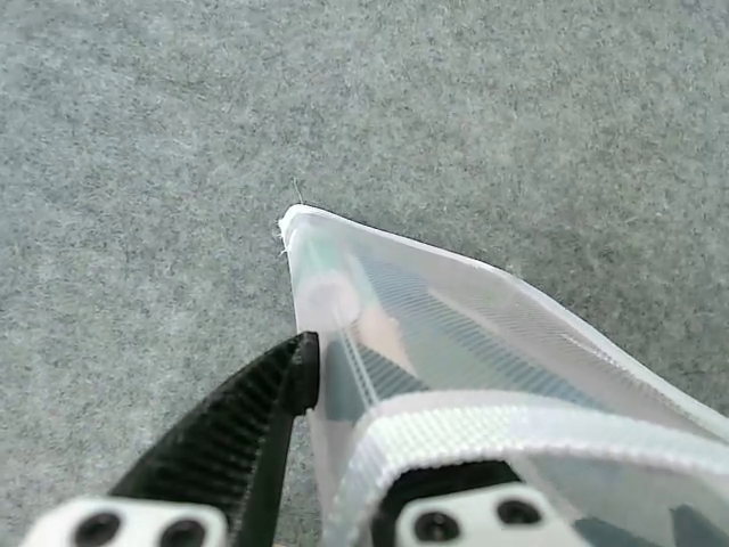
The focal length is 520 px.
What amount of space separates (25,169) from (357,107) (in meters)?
0.17

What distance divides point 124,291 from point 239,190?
0.08 metres

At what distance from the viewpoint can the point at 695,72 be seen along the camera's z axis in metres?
0.32

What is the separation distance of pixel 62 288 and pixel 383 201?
172 mm

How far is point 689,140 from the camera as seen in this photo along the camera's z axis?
0.31 meters

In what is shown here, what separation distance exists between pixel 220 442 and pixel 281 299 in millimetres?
185

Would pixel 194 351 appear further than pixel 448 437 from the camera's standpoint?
Yes

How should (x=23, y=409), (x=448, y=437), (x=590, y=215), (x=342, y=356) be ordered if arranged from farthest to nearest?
1. (x=590, y=215)
2. (x=23, y=409)
3. (x=342, y=356)
4. (x=448, y=437)

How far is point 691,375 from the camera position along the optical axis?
0.31 metres

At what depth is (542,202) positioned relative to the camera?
0.982 ft

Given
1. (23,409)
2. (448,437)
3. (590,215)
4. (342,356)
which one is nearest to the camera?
(448,437)

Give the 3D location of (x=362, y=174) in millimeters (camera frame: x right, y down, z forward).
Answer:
(6, -52, 287)

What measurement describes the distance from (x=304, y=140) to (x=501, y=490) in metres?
0.23

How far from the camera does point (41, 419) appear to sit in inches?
10.19

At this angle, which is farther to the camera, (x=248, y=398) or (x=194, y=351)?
(x=194, y=351)

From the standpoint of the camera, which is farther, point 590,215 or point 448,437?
point 590,215

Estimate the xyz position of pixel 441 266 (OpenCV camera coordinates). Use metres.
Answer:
(0.049, -0.001, 0.282)

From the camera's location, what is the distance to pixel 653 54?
12.35 inches

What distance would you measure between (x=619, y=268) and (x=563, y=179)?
0.201 ft

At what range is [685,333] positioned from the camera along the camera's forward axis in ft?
1.01

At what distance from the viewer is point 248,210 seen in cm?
27.7

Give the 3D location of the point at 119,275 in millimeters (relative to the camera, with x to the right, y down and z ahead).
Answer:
(-120, 4, 267)

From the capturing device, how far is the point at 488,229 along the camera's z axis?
294 mm
